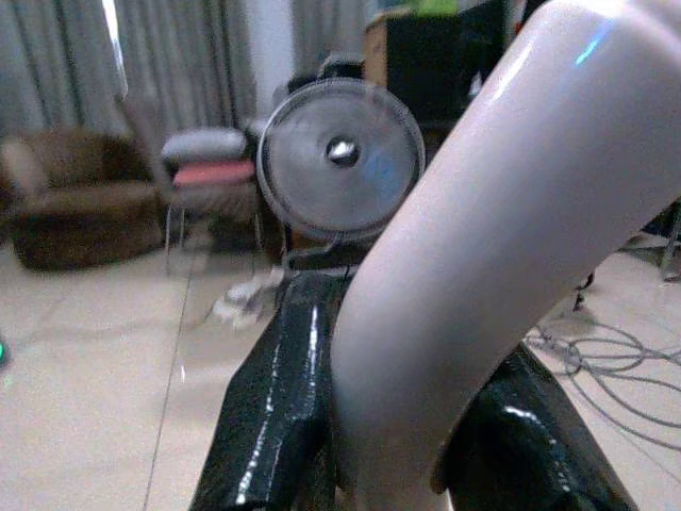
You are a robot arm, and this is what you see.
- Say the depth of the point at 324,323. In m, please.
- Depth: 0.068 meters.
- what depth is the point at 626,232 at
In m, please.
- It's 0.066 meters away.
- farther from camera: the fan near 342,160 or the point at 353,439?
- The fan near 342,160, by depth.
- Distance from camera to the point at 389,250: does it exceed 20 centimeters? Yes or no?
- no
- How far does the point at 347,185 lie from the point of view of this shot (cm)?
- It's about 107.1 centimeters away.
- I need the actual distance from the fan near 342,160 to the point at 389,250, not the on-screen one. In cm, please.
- Close to 102.2 centimeters.
